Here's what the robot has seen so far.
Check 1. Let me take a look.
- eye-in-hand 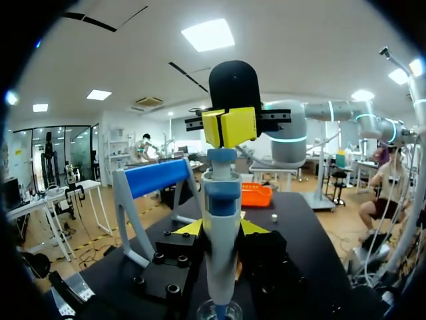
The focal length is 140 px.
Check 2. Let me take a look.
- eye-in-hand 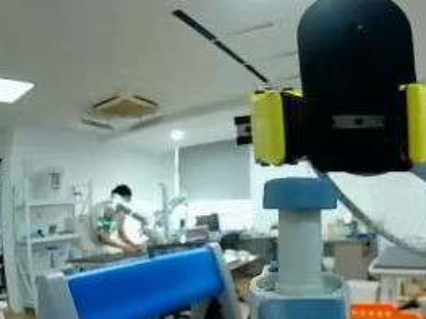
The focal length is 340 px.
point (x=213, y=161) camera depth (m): 6.57
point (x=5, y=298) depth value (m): 4.64
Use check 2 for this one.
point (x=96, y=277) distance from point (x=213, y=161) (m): 6.26
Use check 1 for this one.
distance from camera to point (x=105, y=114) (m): 3.33
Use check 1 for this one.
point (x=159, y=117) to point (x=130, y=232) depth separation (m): 4.08
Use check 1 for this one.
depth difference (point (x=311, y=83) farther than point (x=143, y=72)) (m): 0.49
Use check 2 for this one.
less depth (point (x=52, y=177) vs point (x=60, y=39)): point (x=60, y=39)
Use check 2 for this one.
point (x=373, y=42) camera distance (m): 0.17
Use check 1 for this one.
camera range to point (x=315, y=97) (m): 3.11
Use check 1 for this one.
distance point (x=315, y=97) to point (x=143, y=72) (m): 4.48
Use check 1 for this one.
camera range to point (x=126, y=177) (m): 0.26
